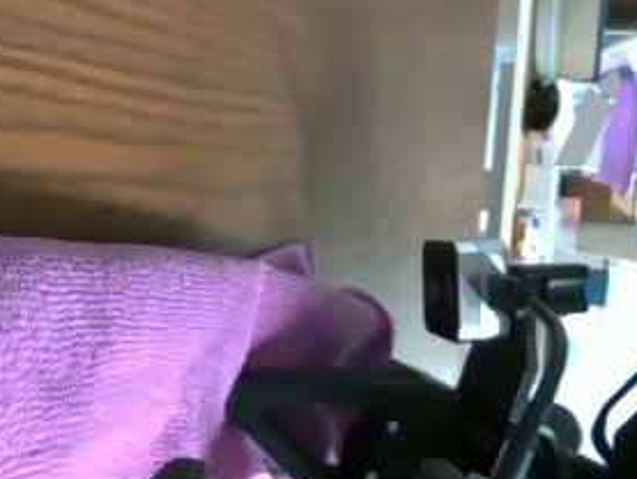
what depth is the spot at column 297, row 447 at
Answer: 28.3 centimetres.
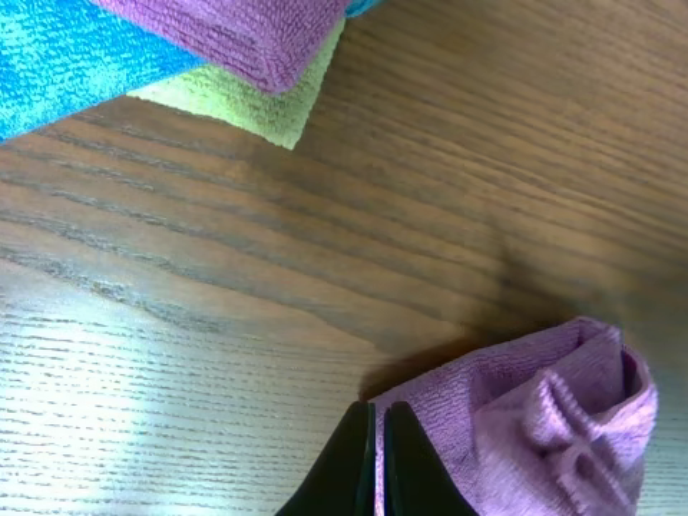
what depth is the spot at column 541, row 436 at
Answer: 18.4 centimetres.
